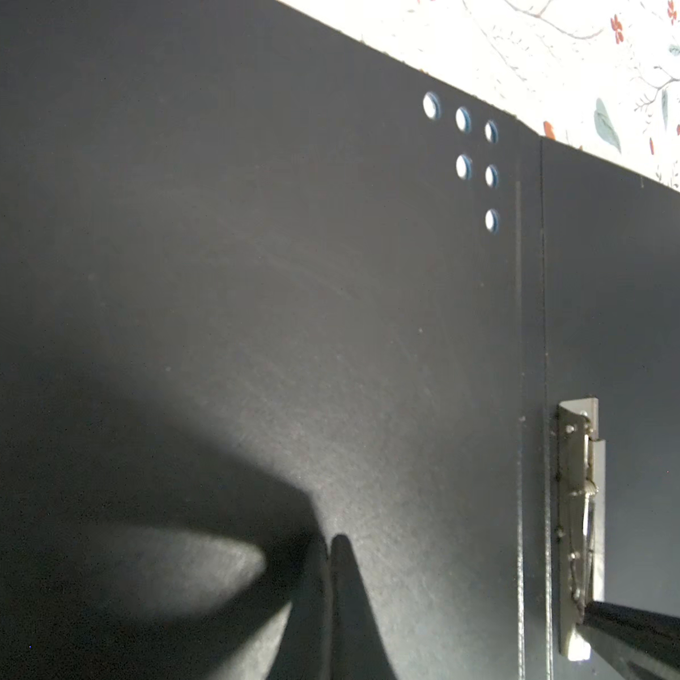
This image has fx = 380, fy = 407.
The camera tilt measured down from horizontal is 57°.
